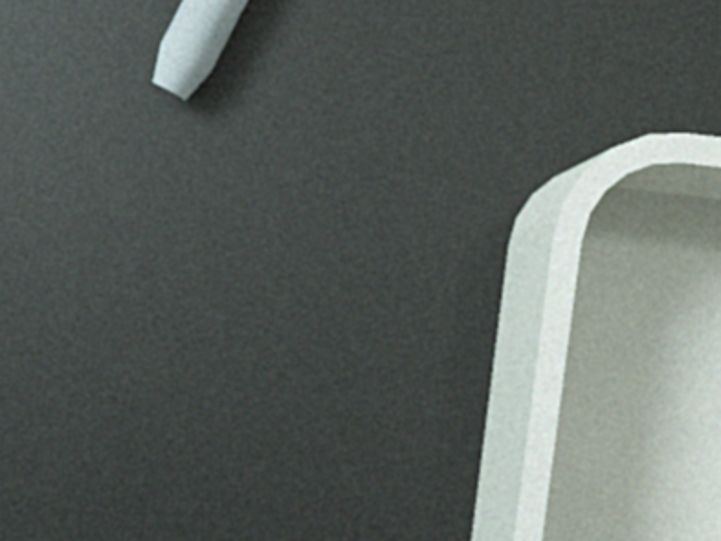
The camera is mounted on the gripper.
What's the distance to the spot at pixel (263, 529) from the camera position? Answer: 18cm
Does the gap between the lens and the plug near (215, 0) exceed 30cm? Answer yes or no. Answer: No
If you stretched a string from the spot at pixel (277, 220) straight to the plug near (215, 0), how long would it be? Answer: 4cm
Tell me the distance from the viewpoint to the spot at pixel (277, 220). Answer: 18cm
How far away does the spot at pixel (145, 477) sit from the point where this was shot? Answer: 18cm
